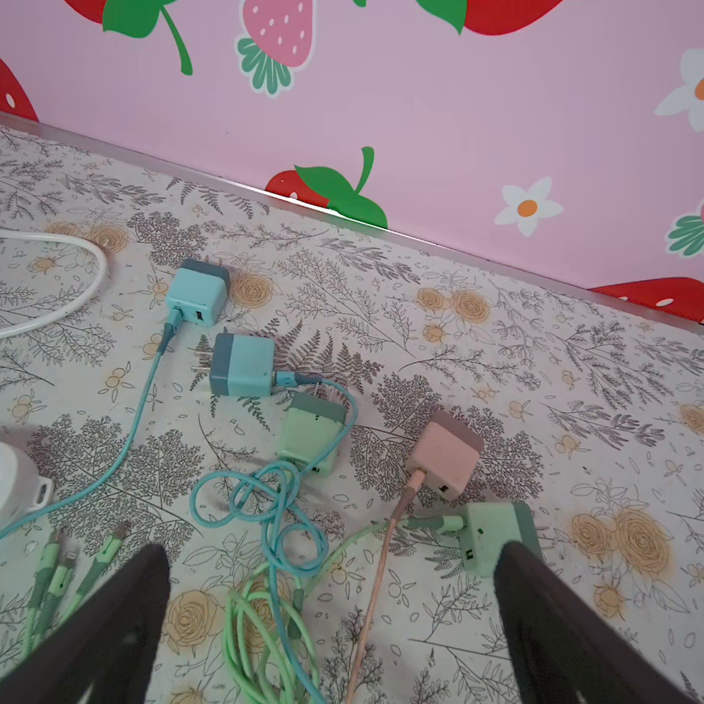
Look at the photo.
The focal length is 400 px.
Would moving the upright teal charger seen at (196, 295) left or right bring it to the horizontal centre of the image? Right.
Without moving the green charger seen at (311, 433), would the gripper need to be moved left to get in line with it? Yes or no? Yes.
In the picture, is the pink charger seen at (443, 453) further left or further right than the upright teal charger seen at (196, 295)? Right.
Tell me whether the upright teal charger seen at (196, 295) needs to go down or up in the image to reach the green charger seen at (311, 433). Down.
